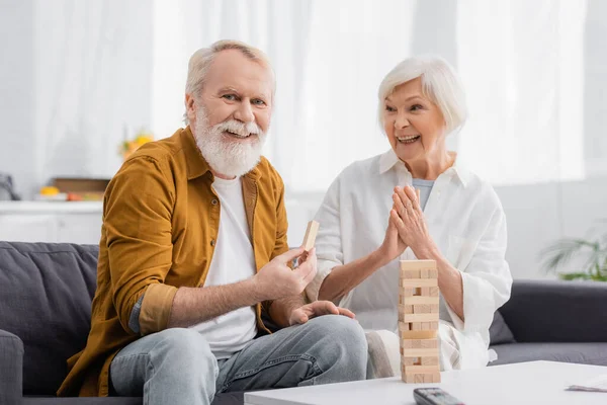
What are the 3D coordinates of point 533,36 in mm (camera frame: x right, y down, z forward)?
(1380, -992, 5133)

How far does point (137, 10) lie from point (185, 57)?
0.48m

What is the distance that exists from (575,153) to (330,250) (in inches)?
108

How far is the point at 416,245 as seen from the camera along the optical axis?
2469 millimetres

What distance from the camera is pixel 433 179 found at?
9.17ft

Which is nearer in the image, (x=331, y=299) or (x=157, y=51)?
(x=331, y=299)

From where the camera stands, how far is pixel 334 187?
9.27 ft

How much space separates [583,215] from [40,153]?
3.46 m

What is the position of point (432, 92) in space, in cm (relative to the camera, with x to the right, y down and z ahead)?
(41, -35, 269)

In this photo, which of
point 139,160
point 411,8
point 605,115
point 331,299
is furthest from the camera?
point 411,8

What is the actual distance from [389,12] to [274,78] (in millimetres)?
3698

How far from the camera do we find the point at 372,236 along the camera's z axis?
2.72 meters

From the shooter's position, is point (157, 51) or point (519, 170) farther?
point (157, 51)

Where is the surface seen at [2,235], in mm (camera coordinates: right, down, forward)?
(-1717, 188, 4883)

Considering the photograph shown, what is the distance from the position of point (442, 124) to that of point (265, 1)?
395 centimetres

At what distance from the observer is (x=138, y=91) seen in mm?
6062

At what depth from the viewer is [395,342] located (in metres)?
2.34

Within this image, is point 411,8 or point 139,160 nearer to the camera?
point 139,160

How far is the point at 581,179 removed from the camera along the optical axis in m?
4.95

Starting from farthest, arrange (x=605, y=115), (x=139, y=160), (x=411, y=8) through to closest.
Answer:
(x=411, y=8), (x=605, y=115), (x=139, y=160)

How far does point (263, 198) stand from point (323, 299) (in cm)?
39

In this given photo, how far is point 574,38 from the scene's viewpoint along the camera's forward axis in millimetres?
4984

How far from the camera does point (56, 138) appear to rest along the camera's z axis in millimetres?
5730
